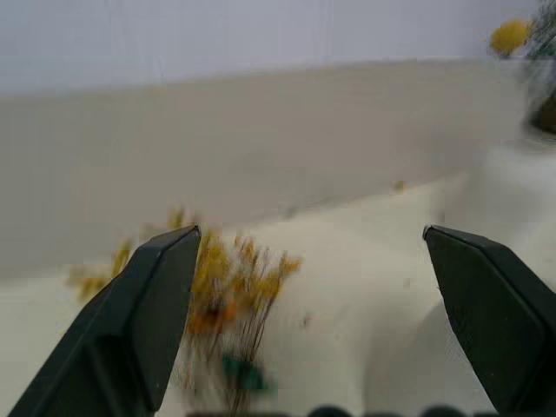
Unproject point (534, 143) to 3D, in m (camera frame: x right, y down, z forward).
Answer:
(0.218, -0.058, 0.287)

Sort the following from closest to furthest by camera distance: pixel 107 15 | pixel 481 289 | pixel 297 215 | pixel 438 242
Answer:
pixel 481 289, pixel 438 242, pixel 297 215, pixel 107 15

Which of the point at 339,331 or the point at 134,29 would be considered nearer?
the point at 339,331

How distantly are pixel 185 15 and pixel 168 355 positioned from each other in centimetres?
63.0

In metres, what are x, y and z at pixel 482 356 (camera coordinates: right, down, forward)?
(0.046, 0.033, 0.076)

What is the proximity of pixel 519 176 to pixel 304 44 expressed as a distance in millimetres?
513

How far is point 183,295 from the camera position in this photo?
0.090m

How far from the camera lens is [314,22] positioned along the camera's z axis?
65.4 cm

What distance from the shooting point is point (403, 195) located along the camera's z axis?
44.5 centimetres

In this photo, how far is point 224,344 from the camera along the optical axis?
27.9cm

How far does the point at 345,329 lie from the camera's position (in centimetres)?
29.8

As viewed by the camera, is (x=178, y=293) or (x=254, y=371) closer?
(x=178, y=293)

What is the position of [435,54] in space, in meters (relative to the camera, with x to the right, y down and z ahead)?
(0.368, -0.369, 0.792)

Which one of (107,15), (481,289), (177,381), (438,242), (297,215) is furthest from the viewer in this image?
(107,15)

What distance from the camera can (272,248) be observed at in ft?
1.188

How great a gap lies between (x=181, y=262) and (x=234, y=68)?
0.647 metres

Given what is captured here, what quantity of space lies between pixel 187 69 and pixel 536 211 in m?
0.584

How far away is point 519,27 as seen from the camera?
0.290 metres

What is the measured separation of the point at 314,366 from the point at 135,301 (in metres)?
0.241

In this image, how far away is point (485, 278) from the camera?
7.6cm

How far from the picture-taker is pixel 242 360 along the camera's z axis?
272 mm

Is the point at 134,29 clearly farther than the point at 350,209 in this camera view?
Yes
